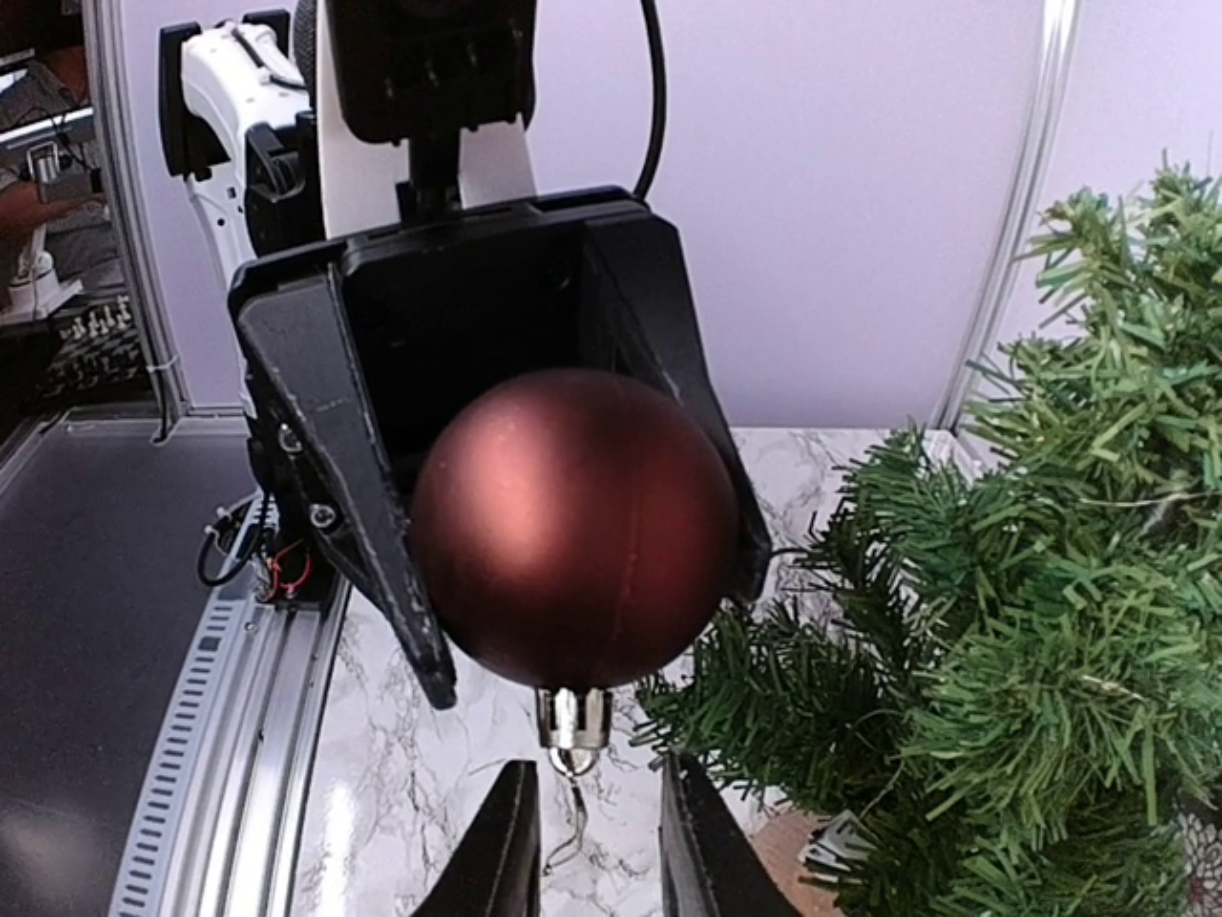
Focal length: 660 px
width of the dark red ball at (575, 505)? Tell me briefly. The dark red ball at (575, 505) has a width of 0.045 metres.
